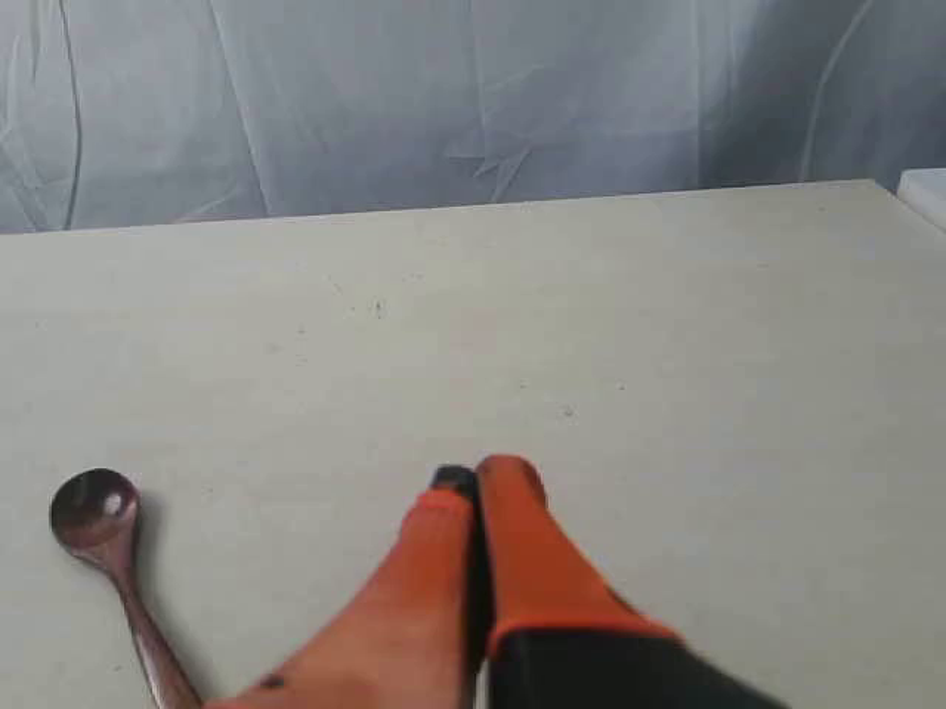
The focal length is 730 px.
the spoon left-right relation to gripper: left
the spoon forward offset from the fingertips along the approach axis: 21.1 cm
